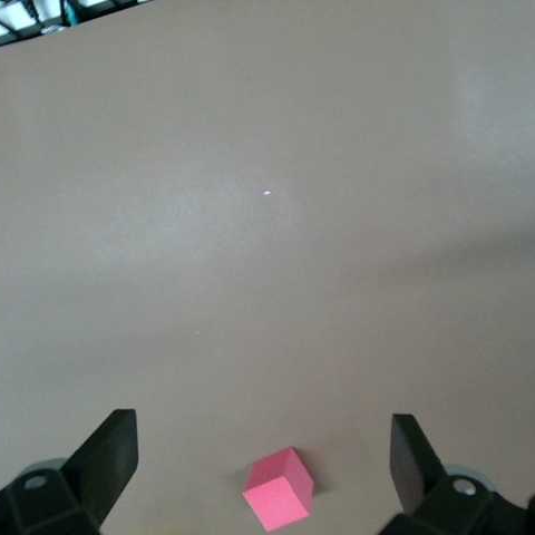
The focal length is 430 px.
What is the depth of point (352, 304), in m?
0.521
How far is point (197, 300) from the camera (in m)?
0.545
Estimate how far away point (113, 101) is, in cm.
51.6
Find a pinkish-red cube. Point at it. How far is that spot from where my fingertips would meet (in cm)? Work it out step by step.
Where the fingertips would meet: pixel (265, 435), depth ≈ 16.4 cm
Pinkish-red cube: pixel (278, 488), depth ≈ 51.2 cm
Ahead = object depth - fingertip depth = 51.2 - 16.4 = 34.8 cm
Right of the fingertips ≈ -0.6 cm
Down from the fingertips ≈ 19.5 cm
Straight-line distance = √(ahead² + right² + down²) = √(34.8² + (-0.6)² + 19.5²) = 39.9 cm
